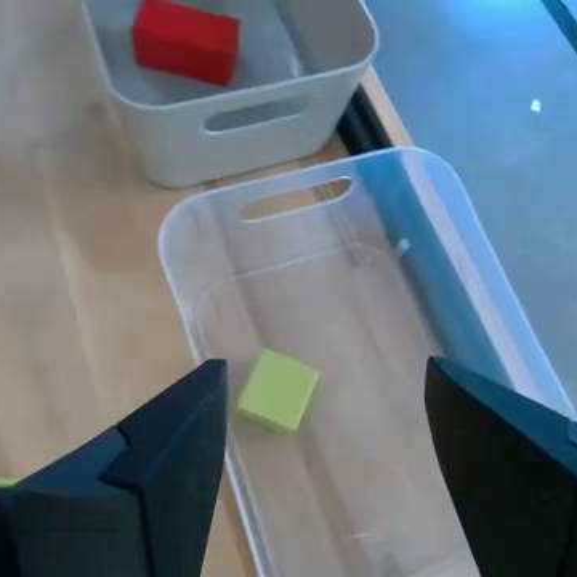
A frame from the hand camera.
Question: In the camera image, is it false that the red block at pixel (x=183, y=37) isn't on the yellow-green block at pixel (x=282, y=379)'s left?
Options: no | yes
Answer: yes

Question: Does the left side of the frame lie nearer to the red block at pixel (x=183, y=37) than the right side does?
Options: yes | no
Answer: yes

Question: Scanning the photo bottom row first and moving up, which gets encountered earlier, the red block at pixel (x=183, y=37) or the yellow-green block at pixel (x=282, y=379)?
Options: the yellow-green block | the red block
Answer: the yellow-green block

